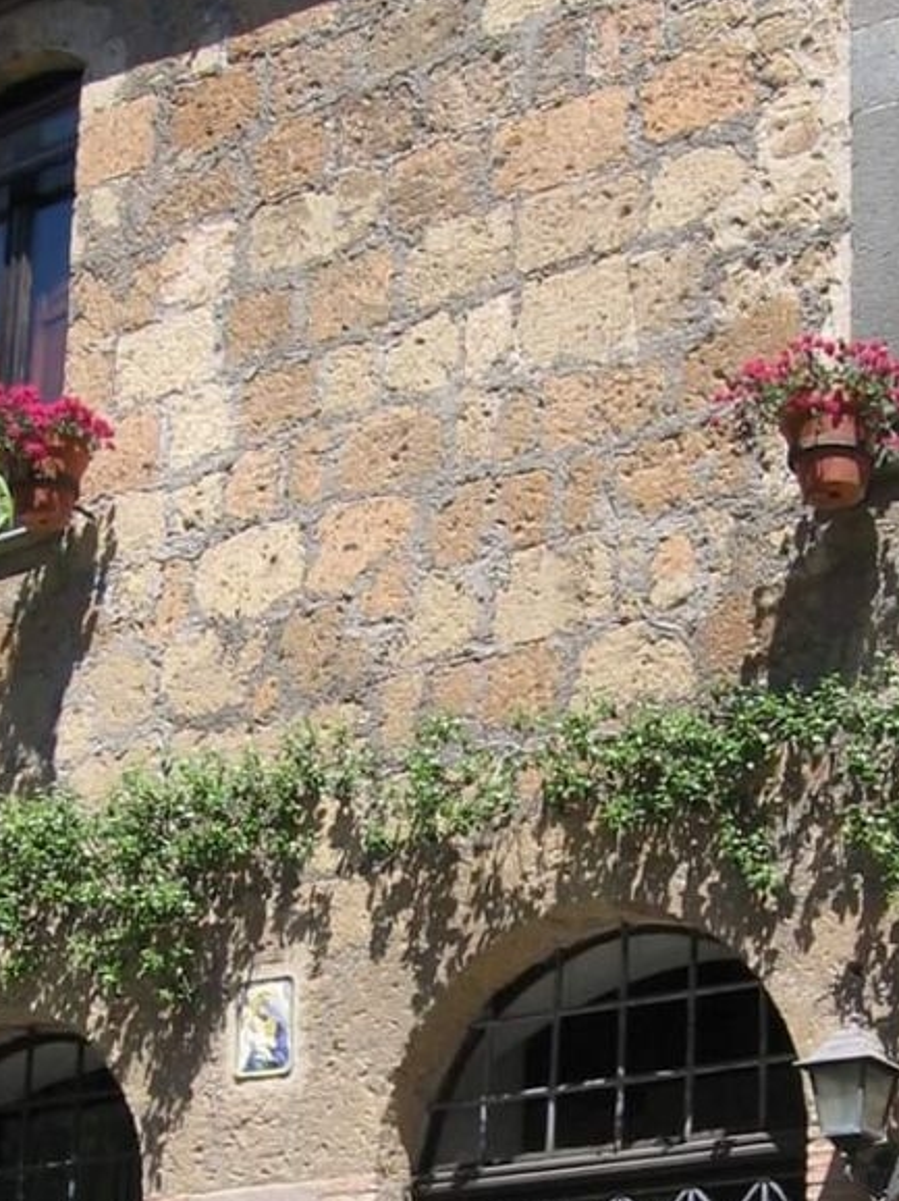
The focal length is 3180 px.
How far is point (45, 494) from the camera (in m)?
10.992
